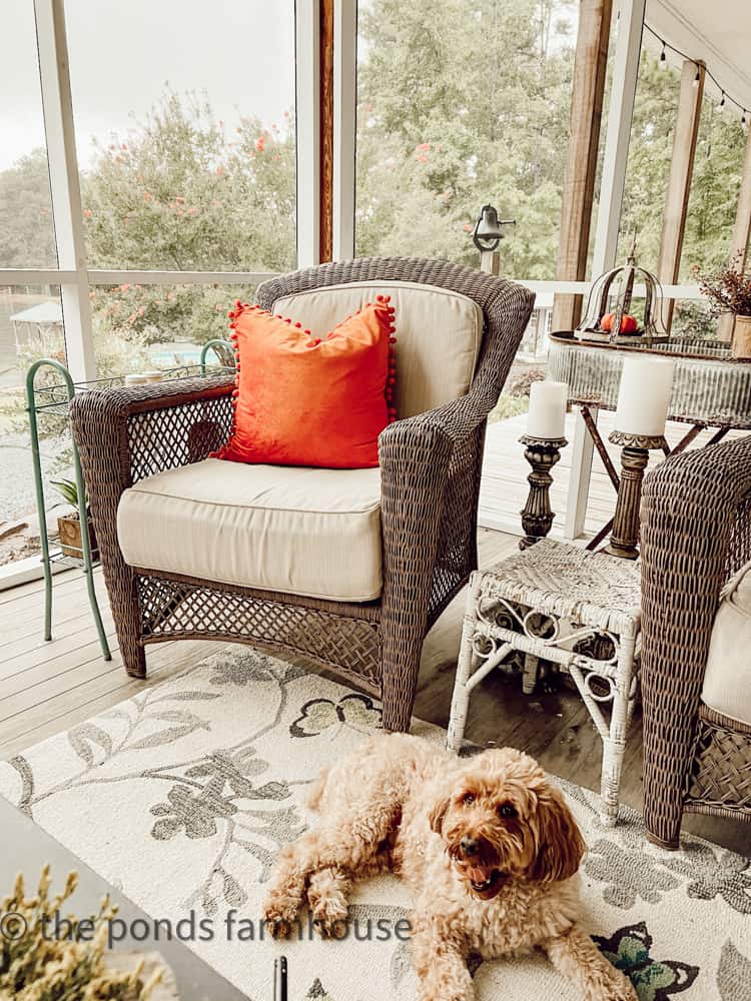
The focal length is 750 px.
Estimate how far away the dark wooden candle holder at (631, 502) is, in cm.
176.3
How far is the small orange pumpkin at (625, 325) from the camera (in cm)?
228.1
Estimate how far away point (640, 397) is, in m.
1.577
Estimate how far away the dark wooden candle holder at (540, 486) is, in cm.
189.0
